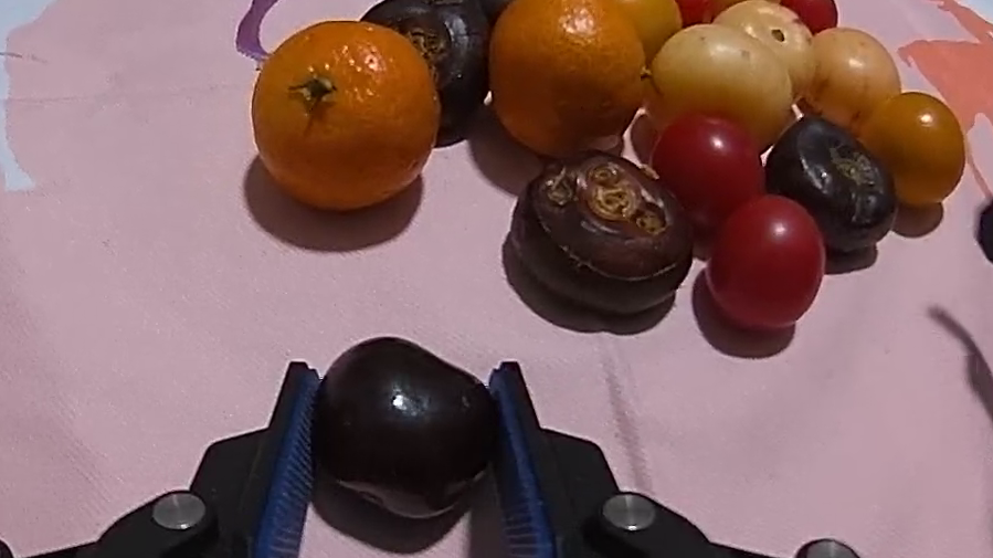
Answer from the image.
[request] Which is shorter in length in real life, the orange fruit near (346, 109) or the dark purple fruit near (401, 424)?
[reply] the dark purple fruit
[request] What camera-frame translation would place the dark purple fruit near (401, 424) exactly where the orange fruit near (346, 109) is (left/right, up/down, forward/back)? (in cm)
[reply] 1.2 centimeters to the left, 5.5 centimeters up, 4.2 centimeters forward
